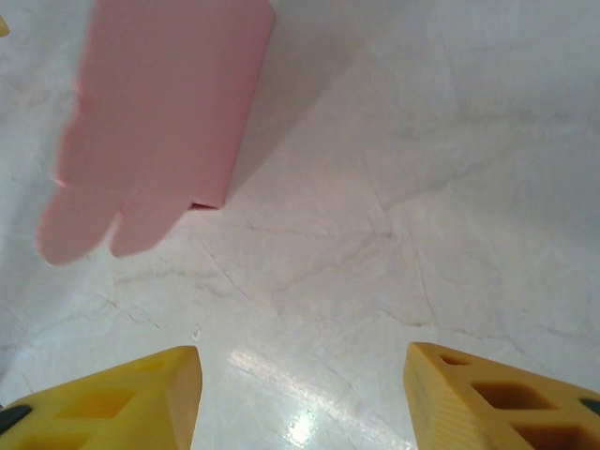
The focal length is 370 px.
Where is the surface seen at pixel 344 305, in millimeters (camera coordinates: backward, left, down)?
(-231, -31, 50)

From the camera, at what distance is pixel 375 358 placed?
0.724 ft

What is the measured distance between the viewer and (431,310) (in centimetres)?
21.0

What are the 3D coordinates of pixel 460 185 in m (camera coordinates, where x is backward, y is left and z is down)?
(-0.210, -0.094, -0.024)

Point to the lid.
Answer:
(159,112)

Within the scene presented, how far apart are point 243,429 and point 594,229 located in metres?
0.242

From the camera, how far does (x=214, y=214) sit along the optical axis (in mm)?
278

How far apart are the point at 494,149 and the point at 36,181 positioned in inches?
16.22

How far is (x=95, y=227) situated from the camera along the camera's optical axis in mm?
130

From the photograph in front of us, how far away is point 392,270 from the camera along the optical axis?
0.726ft

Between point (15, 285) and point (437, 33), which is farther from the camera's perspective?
point (15, 285)

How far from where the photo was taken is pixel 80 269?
334 millimetres

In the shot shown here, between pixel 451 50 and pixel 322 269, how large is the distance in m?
0.155

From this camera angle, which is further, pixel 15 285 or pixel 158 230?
pixel 15 285

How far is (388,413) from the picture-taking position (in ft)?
0.705

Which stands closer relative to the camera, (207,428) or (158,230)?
(158,230)

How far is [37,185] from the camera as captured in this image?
1.217 feet

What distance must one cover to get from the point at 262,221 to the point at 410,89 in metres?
0.129
